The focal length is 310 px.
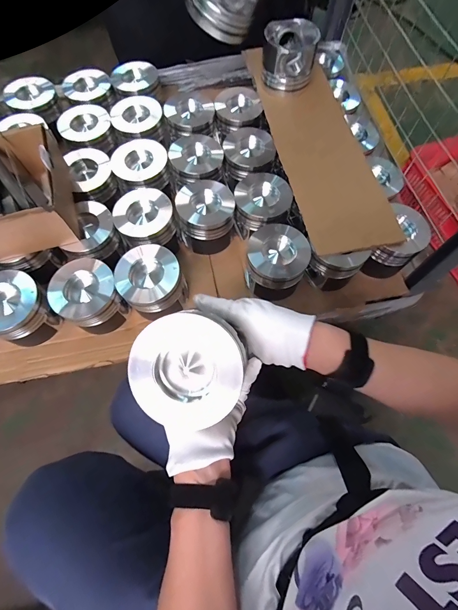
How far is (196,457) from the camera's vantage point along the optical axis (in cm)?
32.0

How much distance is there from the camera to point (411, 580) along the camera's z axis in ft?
0.610

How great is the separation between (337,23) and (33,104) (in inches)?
29.58

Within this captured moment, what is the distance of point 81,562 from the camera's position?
0.334 meters

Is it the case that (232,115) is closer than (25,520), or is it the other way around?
(25,520)

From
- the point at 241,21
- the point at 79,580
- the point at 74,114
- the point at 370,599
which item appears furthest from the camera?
the point at 74,114

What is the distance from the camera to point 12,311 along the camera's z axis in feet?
1.762

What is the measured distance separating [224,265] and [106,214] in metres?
0.248

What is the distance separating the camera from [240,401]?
386mm

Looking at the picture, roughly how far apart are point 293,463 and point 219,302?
0.226 metres

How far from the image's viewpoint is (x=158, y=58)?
0.842 metres

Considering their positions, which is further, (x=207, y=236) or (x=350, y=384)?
(x=207, y=236)

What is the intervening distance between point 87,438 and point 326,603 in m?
0.693

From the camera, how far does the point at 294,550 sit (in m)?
0.300

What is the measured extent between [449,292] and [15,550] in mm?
1135

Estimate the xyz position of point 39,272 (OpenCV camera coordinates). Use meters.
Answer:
(-0.374, -0.064, 0.606)

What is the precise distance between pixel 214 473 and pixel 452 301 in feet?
3.091

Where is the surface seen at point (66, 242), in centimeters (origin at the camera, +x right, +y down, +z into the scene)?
(-29.1, -11.3, 55.1)

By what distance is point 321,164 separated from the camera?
583 millimetres

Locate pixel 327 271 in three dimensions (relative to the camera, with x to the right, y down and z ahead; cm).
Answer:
(18.2, -6.1, 56.6)

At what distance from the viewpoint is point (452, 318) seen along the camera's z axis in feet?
2.978

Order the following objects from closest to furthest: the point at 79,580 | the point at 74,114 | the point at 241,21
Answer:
1. the point at 79,580
2. the point at 241,21
3. the point at 74,114

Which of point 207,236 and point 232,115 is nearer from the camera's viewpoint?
point 207,236
